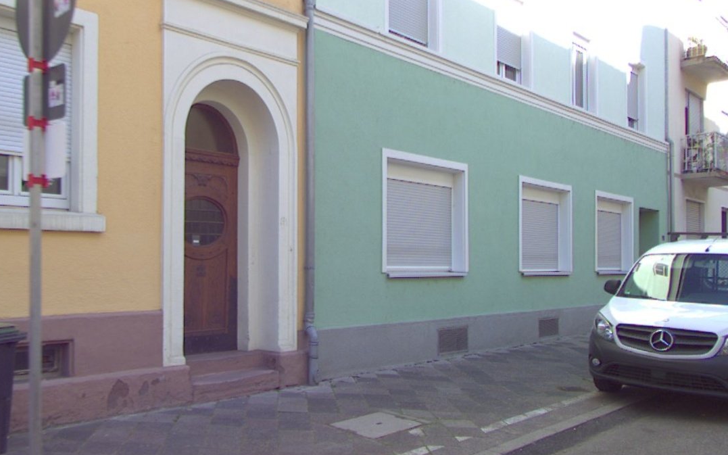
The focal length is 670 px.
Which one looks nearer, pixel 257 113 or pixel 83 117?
pixel 83 117

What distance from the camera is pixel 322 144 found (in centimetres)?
822

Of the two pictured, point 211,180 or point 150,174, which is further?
point 211,180

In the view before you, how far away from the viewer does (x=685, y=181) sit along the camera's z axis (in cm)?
1940

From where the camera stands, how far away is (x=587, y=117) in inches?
571

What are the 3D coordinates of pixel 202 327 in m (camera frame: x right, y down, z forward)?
(-1.81, 1.08, 7.31)

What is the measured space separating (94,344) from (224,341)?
2.07 meters

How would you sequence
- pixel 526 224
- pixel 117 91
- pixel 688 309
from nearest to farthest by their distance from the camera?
pixel 117 91
pixel 688 309
pixel 526 224

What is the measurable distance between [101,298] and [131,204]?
91cm

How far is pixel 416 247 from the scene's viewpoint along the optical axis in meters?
10.0

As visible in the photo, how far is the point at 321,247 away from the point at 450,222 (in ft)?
10.5

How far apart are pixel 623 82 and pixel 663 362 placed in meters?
10.3

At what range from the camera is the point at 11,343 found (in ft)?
15.0

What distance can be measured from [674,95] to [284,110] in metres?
14.2

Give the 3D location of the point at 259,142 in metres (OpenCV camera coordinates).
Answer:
(-1.24, -0.97, 7.85)

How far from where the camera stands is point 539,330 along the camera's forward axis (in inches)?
491

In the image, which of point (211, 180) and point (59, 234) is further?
point (211, 180)

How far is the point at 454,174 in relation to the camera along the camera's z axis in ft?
35.7

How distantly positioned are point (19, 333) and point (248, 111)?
3.95 meters

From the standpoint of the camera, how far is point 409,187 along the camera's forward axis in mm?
9960

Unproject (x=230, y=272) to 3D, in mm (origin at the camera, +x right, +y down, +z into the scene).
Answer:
(-1557, 498, 7685)

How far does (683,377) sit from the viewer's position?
748 centimetres

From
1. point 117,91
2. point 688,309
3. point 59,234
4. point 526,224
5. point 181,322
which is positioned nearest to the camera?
point 59,234
